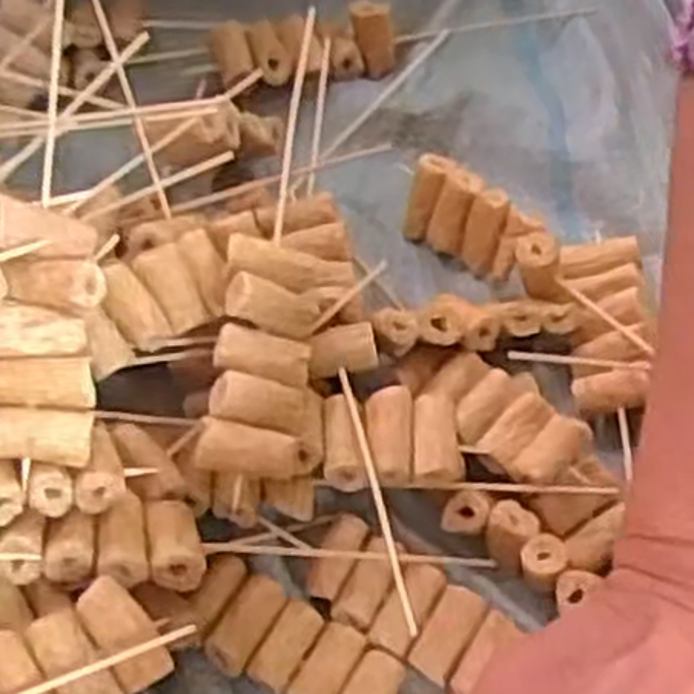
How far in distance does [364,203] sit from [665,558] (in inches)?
14.35

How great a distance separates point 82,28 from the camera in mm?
631

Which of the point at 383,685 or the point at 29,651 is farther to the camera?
the point at 383,685

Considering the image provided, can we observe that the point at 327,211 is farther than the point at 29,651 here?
Yes

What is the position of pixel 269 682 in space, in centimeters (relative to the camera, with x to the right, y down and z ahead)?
(-3.1, 13.5, 45.1)

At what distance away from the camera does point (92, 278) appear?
0.411 meters

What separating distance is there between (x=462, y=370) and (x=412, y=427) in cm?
5.6

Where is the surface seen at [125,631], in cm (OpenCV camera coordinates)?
(-7.7, 9.8, 38.7)

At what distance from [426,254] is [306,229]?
8.2 centimetres

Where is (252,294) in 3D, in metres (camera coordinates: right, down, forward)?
(-0.038, -0.021, 0.463)

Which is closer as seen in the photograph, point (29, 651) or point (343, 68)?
point (29, 651)

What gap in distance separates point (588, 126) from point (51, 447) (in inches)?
14.11

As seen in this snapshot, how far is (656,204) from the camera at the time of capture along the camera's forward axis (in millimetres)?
607

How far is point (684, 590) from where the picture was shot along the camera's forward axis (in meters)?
0.268

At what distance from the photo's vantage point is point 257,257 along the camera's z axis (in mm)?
470

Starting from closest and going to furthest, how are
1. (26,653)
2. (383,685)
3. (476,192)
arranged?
(26,653), (383,685), (476,192)

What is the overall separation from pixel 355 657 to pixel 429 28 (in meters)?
0.360

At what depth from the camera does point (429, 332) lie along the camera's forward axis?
0.510m

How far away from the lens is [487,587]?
477mm

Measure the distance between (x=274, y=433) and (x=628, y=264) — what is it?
0.686 ft

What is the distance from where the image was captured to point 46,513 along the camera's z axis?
40.9 cm

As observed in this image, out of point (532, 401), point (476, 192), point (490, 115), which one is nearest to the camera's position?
point (532, 401)

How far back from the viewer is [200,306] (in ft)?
1.569
